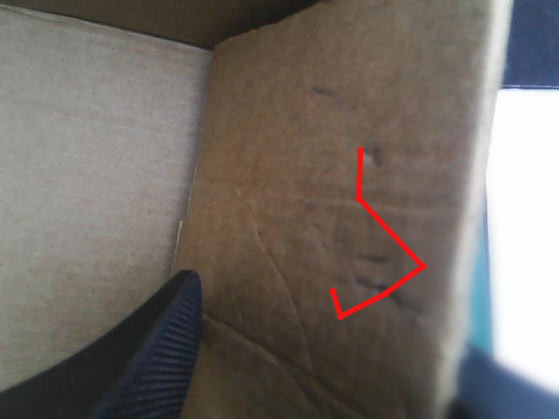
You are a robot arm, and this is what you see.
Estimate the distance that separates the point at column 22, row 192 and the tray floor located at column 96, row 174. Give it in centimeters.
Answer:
2.5 cm
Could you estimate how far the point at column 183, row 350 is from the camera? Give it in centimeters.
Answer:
10.3 cm
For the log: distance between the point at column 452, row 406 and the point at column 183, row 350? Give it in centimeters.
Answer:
6.1 cm
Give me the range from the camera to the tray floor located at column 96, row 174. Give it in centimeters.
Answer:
15.7 cm
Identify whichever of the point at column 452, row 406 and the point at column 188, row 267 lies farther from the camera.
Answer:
The point at column 188, row 267
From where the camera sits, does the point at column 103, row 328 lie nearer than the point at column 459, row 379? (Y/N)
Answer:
N
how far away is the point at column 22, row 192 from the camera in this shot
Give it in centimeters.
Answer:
15.3 cm
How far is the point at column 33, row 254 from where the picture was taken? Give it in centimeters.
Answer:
15.2 cm
